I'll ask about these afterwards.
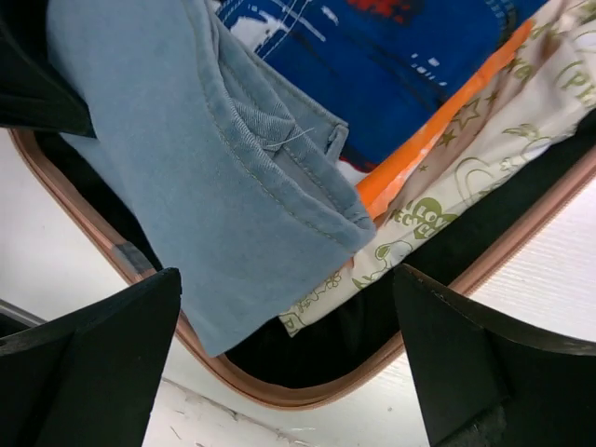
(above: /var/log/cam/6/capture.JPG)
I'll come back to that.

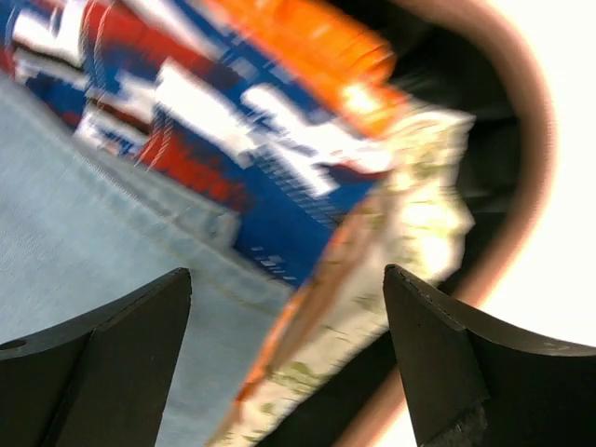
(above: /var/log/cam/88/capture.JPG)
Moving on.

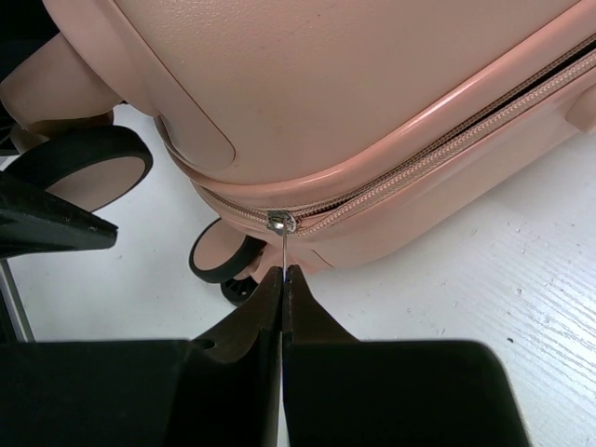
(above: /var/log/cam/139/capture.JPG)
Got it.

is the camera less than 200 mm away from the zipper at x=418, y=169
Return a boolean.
true
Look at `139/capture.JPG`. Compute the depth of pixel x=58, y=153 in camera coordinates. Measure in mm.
120
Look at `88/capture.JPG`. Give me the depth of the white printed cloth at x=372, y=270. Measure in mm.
199
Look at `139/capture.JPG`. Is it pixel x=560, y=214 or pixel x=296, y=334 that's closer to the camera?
pixel x=296, y=334
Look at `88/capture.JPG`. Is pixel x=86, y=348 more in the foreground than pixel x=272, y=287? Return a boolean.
true
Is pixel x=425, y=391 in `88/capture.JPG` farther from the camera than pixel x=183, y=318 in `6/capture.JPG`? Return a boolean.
false
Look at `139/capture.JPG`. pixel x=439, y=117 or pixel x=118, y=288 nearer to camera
pixel x=439, y=117
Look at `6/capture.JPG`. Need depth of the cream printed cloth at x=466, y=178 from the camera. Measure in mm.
230
